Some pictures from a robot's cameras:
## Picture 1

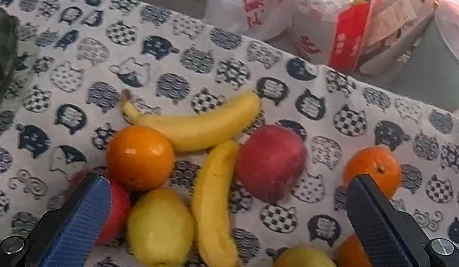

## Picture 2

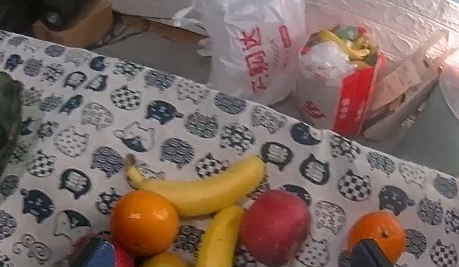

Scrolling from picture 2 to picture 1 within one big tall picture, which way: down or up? down
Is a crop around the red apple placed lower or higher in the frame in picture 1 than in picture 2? higher
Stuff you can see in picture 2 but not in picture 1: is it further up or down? up
